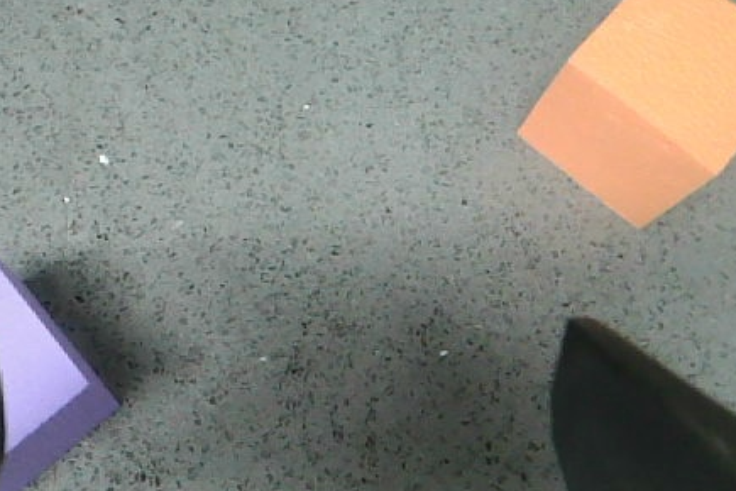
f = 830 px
**In this image, is the orange cube at x=647, y=112 narrower than 4.4 cm?**
No

**Length of the straight line joining the light purple cube at x=56, y=400 and the orange cube at x=647, y=112? [centimeters]**
Approx. 20.7 cm

